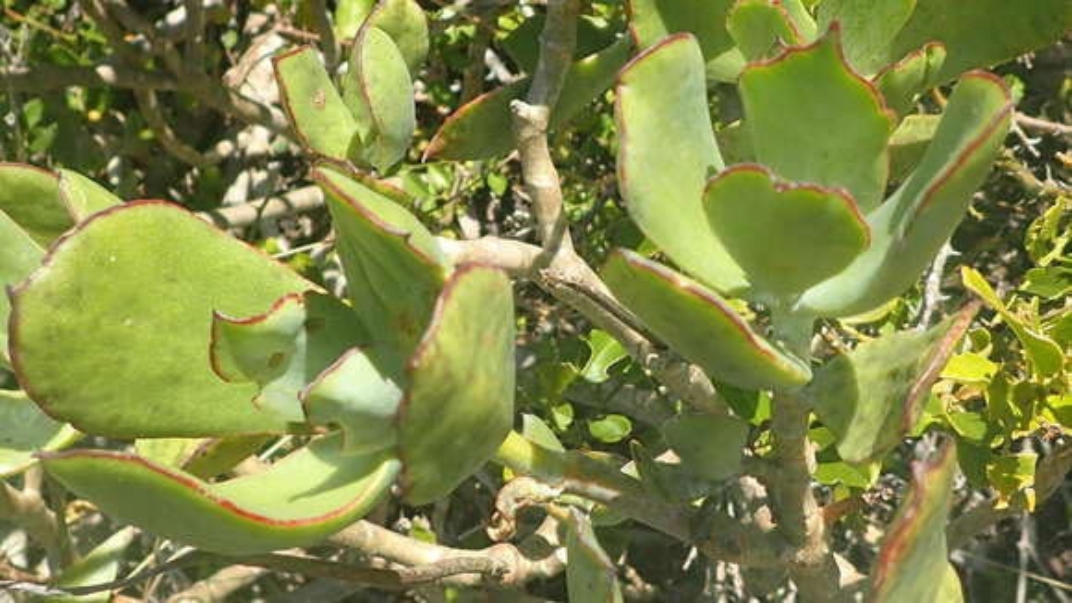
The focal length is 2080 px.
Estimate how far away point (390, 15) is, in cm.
73.7
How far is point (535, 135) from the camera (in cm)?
70.2
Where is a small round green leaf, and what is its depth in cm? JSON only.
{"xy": [315, 104], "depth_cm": 69.9}
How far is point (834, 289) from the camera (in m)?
0.608
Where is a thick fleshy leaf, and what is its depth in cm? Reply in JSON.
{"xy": [233, 502], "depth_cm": 56.5}
